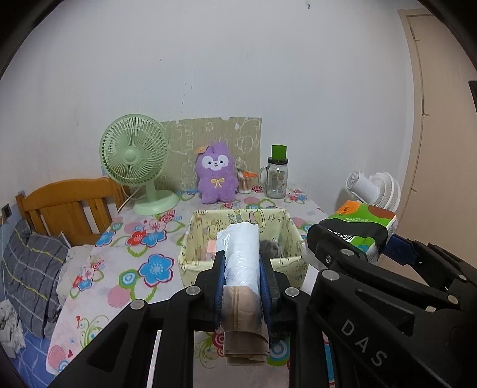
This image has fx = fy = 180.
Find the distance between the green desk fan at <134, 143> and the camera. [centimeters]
Maybe 39.8cm.
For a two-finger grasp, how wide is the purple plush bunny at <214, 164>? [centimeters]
Just about 12.7cm.
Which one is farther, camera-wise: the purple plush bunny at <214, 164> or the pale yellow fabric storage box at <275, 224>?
It would be the purple plush bunny.
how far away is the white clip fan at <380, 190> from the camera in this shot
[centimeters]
Roughly 64.5cm from the viewpoint.
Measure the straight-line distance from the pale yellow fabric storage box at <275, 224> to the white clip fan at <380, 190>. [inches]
It's about 24.5in.
